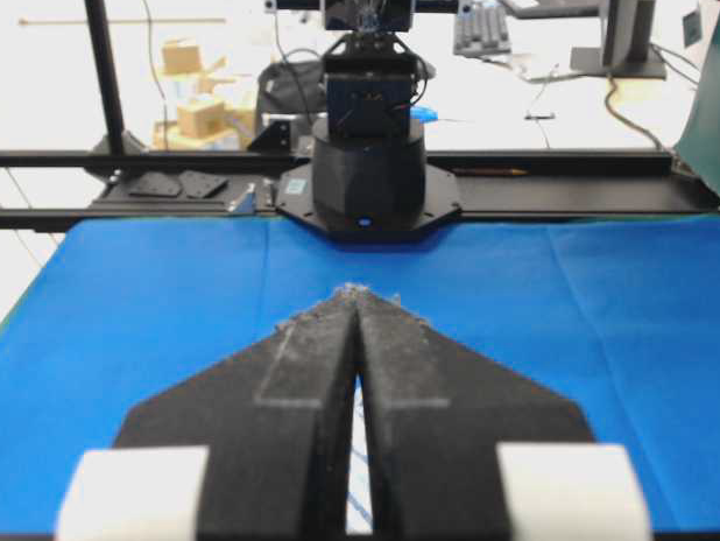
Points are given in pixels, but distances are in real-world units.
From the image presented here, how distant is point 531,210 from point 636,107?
528 millimetres

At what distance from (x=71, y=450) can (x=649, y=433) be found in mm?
399

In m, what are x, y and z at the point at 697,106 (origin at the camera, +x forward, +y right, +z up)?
(0.889, 0.395, 0.192)

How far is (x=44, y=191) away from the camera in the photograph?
3.046 ft

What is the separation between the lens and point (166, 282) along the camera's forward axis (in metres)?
0.71

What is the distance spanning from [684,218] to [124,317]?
578mm

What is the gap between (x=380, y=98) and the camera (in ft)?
2.40

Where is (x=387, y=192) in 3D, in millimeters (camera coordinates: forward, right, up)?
(763, 28, 78)

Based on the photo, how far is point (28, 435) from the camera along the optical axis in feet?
1.74

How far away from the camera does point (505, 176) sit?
3.035 ft

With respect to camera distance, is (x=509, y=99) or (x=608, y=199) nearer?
(x=608, y=199)

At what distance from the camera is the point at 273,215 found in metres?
0.82

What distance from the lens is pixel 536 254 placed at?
2.444ft

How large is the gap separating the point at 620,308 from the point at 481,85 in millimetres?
761

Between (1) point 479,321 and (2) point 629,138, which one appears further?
(2) point 629,138

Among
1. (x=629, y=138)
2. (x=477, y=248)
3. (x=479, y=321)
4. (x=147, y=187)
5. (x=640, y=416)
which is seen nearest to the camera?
(x=640, y=416)

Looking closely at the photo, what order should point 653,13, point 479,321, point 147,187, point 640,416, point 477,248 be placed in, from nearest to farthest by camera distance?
point 640,416 < point 479,321 < point 477,248 < point 147,187 < point 653,13

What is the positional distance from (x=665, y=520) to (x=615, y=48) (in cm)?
120.1

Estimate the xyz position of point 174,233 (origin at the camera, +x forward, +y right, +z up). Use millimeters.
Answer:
(790, -194, 38)

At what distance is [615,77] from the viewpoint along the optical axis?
1.38 metres

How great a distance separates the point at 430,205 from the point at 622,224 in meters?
0.20

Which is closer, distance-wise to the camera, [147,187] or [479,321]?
[479,321]

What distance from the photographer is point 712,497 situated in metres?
0.48
